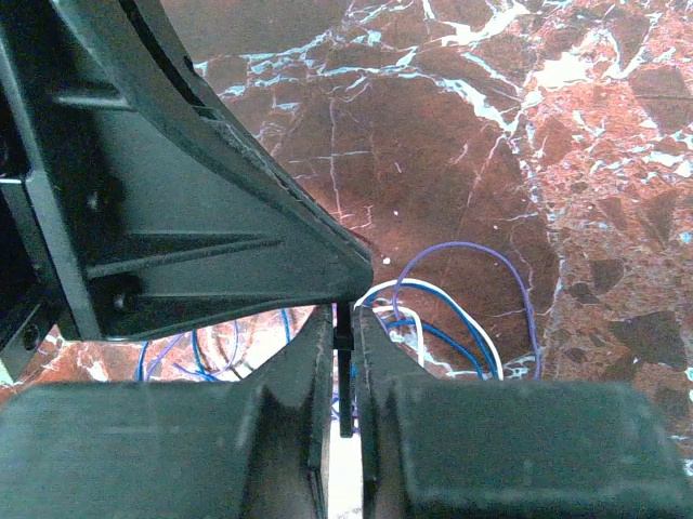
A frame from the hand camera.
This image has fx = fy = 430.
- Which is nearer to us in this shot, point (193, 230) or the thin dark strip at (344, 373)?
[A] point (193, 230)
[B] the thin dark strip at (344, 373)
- A
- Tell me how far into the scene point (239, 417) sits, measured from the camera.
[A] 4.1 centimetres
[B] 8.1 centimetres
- A
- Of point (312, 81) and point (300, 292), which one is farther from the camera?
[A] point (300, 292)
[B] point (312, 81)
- B
